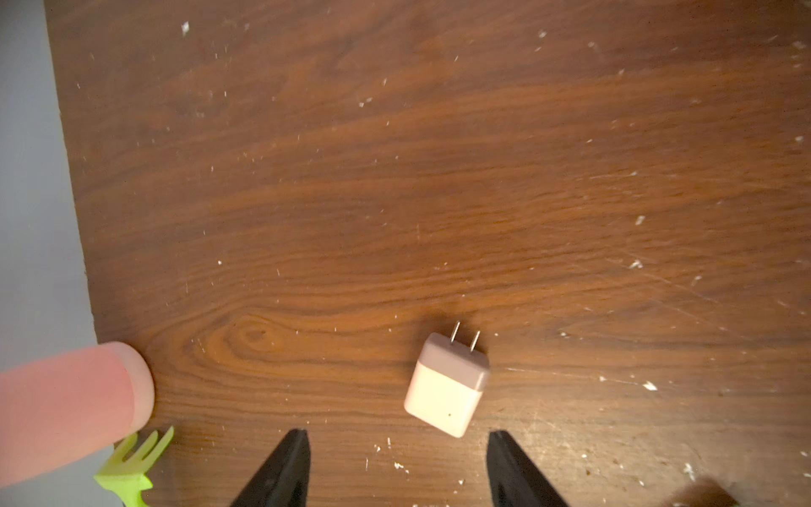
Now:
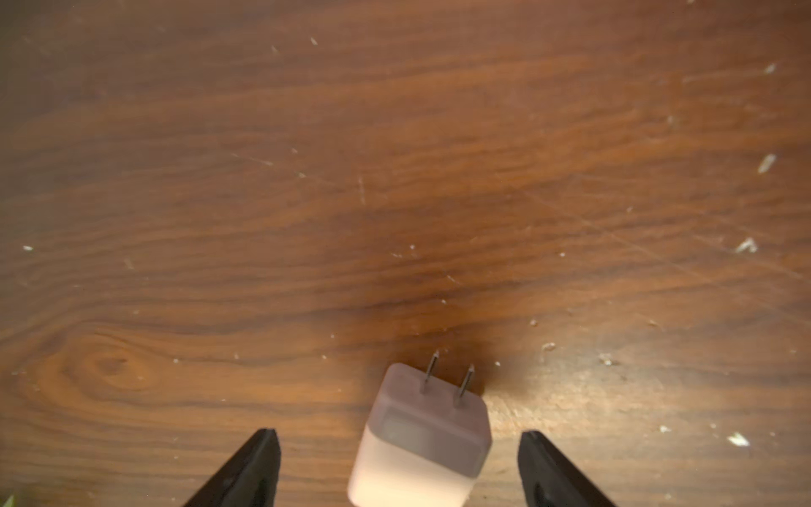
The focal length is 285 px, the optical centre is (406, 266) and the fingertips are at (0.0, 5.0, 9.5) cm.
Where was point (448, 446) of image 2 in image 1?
[465, 372]
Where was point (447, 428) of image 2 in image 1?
[464, 361]
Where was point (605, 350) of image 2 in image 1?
[560, 326]
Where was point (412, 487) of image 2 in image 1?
[442, 396]
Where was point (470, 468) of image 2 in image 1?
[476, 385]
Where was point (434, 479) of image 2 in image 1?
[455, 391]
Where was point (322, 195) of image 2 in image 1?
[396, 234]
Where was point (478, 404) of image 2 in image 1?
[483, 357]
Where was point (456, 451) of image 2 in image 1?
[469, 375]
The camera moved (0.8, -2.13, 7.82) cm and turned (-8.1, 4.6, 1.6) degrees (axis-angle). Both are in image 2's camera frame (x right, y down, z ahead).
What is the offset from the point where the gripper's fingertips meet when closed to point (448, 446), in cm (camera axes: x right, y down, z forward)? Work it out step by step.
In image 1: (465, 372)
Lens distortion: small
Without the rotation = (465, 372) rotated by (8.1, -4.6, -1.6) degrees = (442, 326)
Shift in y = 326 - 446 = -120 px
Pixels from centre = 326 - 266 = 60 px
Depth = (focal length * move down - pixels from centre * move ahead) / shift = (285 * (-2.13) - 60 * 7.82) / (-120) = (-607.05 - 469.2) / (-120) = -1076.25 / (-120) = 9.0 cm
Right of the camera ≈ 1.3 cm
Down from the camera ≈ 5.3 cm
From the fingertips = (right, down, depth) - fingertips = (1.3, 5.3, 9.0) - (0.0, 5.0, 9.5) = (1.3, 0.3, -0.5) cm
Between the fingers? yes
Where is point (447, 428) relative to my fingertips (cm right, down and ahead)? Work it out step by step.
In image 1: (464, 361)
Lens distortion: small
Without the rotation = (464, 361) rotated by (8.1, -4.6, -1.6) degrees = (441, 316)
Shift in y = 316 - 428 = -112 px
Pixels from centre = 316 - 266 = 50 px
Depth = (focal length * move down - pixels from centre * move ahead) / shift = (285 * (-2.13) - 50 * 7.82) / (-112) = (-607.05 - 391) / (-112) = -998.05 / (-112) = 8.9 cm
Right of the camera ≈ 1.3 cm
Down from the camera ≈ 4.7 cm
From the fingertips = (right, down, depth) - fingertips = (1.3, 4.7, 8.9) - (0.0, 5.0, 9.5) = (1.3, -0.3, -0.6) cm
Between the fingers? yes
